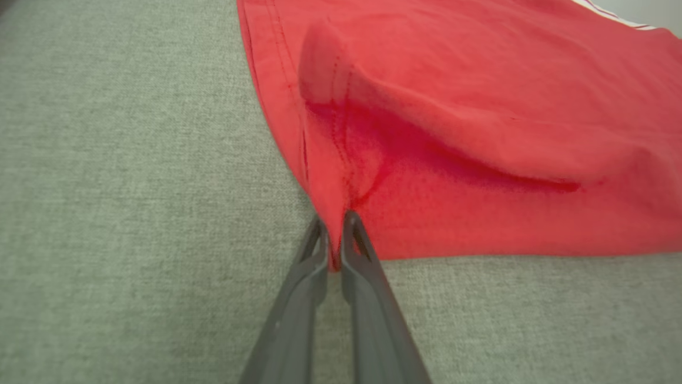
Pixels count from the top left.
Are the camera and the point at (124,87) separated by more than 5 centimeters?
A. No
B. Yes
B
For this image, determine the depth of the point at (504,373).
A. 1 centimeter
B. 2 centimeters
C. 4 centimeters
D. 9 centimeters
D
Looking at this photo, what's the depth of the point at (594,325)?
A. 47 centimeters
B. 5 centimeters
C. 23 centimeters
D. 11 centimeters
D
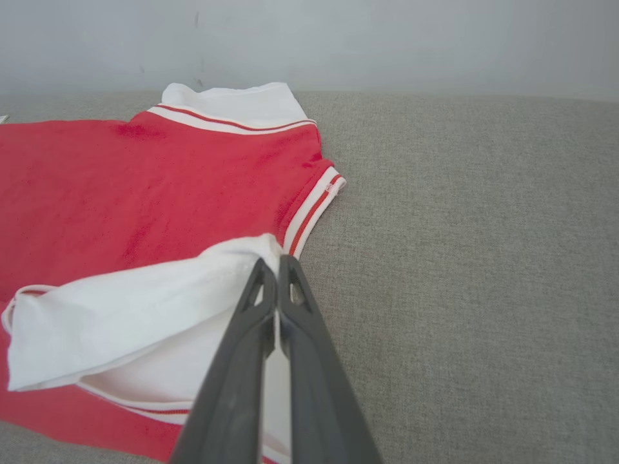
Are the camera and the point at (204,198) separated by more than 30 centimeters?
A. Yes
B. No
B
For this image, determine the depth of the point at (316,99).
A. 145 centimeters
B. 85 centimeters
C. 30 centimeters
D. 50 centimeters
C
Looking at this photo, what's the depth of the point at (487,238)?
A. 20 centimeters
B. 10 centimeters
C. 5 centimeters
A
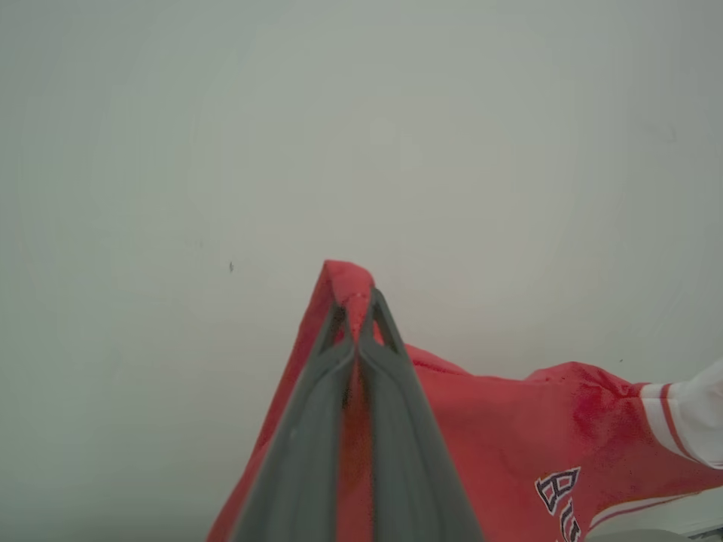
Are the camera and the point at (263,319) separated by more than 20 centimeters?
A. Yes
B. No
A
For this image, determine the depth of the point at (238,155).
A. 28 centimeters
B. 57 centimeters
A
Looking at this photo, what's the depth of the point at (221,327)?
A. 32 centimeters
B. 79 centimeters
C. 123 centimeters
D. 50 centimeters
A
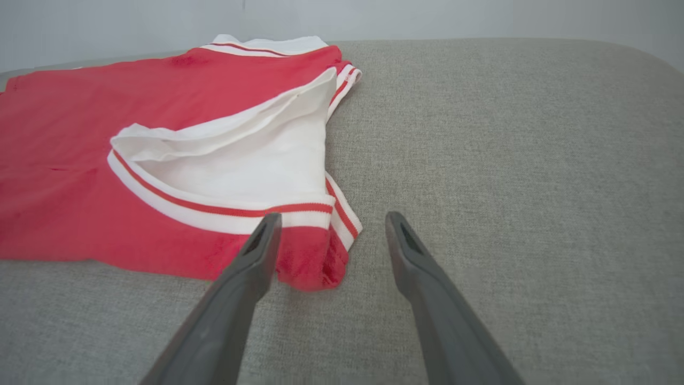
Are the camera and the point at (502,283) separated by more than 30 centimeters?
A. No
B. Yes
A
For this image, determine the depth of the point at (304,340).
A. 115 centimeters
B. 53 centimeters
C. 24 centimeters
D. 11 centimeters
D
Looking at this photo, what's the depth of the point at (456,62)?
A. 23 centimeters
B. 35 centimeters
A
